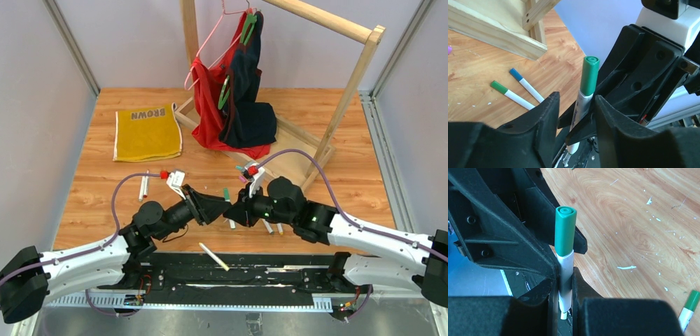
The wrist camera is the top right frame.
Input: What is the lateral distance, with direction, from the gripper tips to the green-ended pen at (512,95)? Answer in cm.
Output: Left by 12.8 cm
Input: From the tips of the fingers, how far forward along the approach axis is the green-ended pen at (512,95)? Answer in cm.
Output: 9.6 cm
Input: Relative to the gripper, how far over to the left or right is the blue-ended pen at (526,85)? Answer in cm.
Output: Left by 11.4 cm
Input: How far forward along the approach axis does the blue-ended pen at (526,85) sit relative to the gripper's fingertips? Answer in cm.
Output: 13.6 cm
